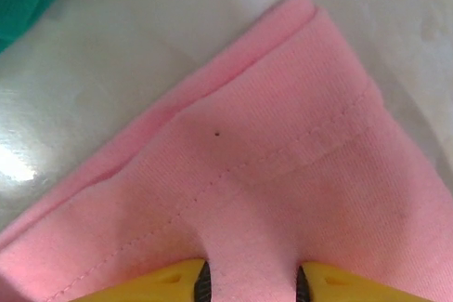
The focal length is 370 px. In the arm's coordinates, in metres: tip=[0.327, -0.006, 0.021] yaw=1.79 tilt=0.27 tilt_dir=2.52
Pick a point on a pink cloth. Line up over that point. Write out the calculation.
Pink cloth: pixel (274, 163)
Going straight down, the gripper lands at: (249, 263)
Error right in the picture ≈ 0.007 m
Error up in the picture ≈ 0.029 m
Picture right, in the arm's axes = (cos(yaw), sin(yaw)) = (cos(1.79), sin(1.79)) = (-0.217, 0.976)
Picture up, in the arm's axes = (-sin(yaw), cos(yaw)) = (-0.976, -0.217)
Move = error right × picture right + error up × picture up = 0.007 × (-0.217, 0.976) + 0.029 × (-0.976, -0.217) = (-0.030, 0.001) m
New position = tip + move = (0.327, -0.006) + (-0.030, 0.001) = (0.297, -0.005) m
Length of the move = √((-0.030)² + 0.001²) = 0.030 m
Lined up to begin with (within 0.02 m)? 0.030 ≥ 0.02, so no
